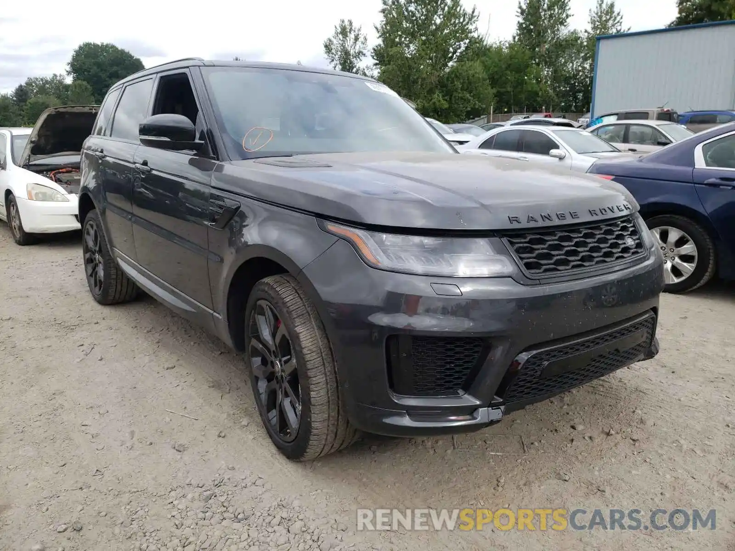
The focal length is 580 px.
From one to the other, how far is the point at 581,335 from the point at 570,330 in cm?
9

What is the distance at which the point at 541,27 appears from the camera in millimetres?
56844

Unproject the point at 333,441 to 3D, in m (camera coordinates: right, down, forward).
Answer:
(-0.14, 0.68, 2.39)

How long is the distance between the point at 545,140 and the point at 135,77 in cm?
615

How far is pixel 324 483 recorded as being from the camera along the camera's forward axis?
8.13 feet

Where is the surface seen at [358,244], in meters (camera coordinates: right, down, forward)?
(-0.03, -0.11, 2.08)

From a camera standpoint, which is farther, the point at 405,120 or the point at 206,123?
the point at 405,120

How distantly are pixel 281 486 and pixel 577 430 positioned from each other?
1.43 meters

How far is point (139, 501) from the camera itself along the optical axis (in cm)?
237

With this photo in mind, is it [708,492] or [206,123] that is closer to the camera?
[708,492]

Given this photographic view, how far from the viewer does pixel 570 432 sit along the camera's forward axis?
2807 millimetres

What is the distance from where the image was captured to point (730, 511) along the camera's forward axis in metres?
2.22

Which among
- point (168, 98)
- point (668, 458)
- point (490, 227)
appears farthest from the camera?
point (168, 98)

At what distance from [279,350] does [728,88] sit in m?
26.4

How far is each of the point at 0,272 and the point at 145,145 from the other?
4.13 m

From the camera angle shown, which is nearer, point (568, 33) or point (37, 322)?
point (37, 322)

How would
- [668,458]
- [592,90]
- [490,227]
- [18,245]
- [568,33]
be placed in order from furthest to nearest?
[568,33], [592,90], [18,245], [668,458], [490,227]

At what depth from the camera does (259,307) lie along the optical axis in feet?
8.45

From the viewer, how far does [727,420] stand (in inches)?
113

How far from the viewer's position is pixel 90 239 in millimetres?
4926

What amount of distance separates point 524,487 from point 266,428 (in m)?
1.19

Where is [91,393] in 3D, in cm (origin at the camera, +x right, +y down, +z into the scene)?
(-158, 68, 332)

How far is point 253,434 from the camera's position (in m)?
2.86
